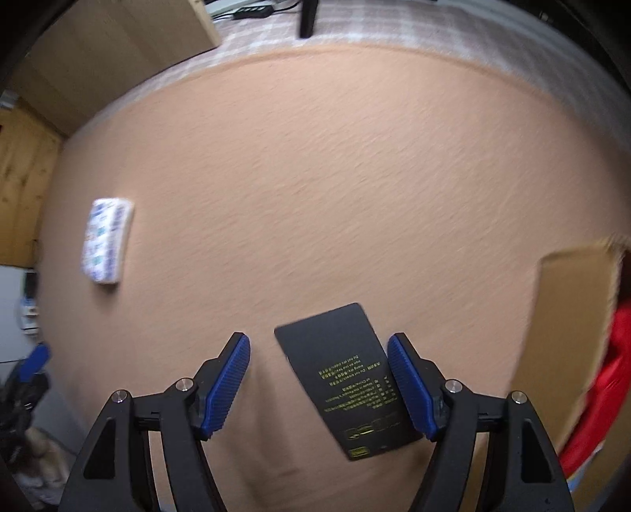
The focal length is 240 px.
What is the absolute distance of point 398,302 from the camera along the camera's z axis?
125mm

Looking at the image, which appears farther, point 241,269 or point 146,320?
point 146,320

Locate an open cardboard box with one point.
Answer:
(568,334)

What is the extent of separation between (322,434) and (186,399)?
10.0 cm

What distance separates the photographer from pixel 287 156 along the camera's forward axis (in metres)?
0.14

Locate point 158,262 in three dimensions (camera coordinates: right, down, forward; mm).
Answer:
(-128, -8, 168)

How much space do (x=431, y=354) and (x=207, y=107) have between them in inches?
10.16

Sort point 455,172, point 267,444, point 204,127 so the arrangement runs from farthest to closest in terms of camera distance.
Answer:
point 204,127
point 267,444
point 455,172

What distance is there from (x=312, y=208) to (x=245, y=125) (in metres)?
0.09

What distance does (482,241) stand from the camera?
0.11m

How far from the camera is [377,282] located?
12.8cm

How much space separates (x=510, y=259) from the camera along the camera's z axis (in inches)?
4.28

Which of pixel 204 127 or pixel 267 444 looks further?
pixel 204 127

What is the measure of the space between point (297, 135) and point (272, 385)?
0.16m

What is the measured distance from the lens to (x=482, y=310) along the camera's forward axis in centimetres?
11.3

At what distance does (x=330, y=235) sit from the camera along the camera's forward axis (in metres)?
0.14

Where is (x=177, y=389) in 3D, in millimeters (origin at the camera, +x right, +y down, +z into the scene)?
(-50, 42, 70)

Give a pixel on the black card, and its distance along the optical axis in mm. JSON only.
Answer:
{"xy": [349, 378], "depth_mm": 129}

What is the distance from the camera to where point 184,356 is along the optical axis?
0.16 metres
